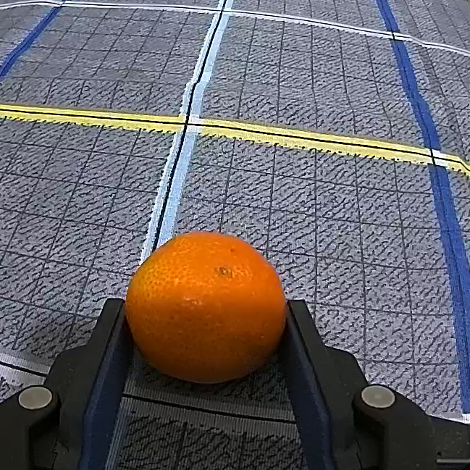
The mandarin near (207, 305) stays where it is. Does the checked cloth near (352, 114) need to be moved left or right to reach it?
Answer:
Left.
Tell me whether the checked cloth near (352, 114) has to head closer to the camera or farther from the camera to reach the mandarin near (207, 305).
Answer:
Closer.
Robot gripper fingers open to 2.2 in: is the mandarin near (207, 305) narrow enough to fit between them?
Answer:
Yes.
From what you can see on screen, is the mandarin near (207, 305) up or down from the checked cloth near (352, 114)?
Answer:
Down.
